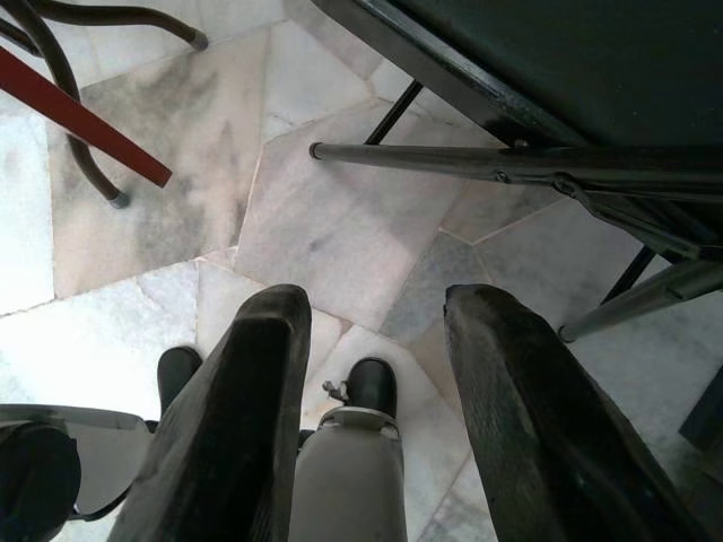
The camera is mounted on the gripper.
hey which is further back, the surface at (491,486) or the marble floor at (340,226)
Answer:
marble floor at (340,226)
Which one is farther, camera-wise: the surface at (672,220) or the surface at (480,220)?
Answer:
surface at (480,220)
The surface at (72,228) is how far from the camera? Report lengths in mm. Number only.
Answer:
696
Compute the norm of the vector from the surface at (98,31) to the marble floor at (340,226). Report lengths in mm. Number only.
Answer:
506
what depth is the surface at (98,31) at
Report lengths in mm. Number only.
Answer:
724
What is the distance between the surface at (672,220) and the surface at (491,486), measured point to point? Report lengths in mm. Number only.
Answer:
215
